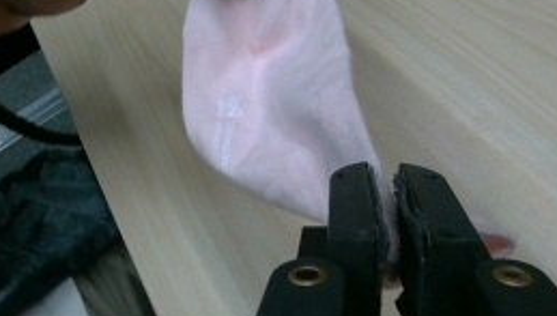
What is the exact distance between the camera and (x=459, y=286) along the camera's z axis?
0.234 feet

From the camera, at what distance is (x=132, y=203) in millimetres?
286

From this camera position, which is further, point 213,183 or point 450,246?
point 213,183

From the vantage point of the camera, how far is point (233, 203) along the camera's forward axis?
262mm

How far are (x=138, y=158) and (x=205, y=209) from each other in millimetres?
65

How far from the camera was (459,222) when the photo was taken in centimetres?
7.7

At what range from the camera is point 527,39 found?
250 mm

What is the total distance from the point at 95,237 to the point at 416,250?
28.9cm

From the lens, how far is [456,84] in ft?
0.824

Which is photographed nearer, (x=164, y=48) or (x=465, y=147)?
(x=465, y=147)

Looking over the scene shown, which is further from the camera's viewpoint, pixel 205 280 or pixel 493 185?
pixel 205 280

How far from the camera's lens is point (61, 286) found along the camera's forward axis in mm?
325

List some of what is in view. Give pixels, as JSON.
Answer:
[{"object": "cloth", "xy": [265, 97]}]

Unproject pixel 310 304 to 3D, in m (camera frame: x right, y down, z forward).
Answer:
(0.004, 0.020, 0.062)

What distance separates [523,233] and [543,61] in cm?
10.2

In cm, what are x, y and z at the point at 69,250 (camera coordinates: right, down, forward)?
(-13.5, 6.1, 32.6)

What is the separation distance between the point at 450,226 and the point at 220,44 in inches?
5.79

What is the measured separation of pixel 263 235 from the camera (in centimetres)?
24.6
